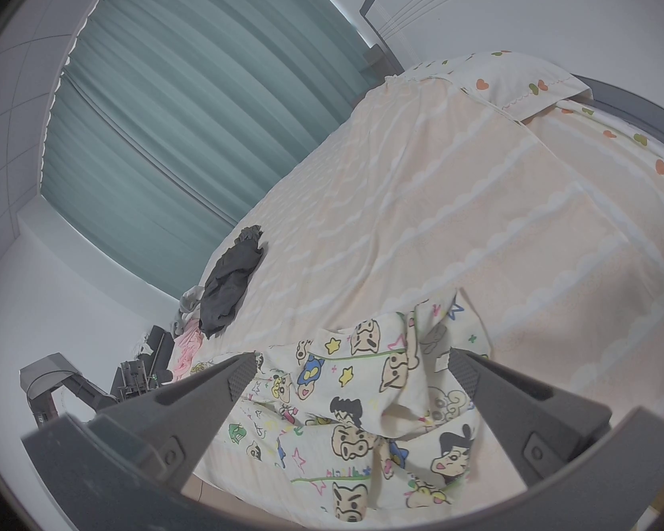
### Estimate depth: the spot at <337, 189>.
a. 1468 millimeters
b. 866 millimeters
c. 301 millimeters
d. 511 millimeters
d

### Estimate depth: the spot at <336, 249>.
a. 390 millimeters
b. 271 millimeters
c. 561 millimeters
a

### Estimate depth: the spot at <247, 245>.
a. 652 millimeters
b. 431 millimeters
a

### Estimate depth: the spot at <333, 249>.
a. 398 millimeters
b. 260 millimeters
a

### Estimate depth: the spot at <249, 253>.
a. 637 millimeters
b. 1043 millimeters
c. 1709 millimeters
a

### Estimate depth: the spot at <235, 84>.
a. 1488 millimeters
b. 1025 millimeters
b

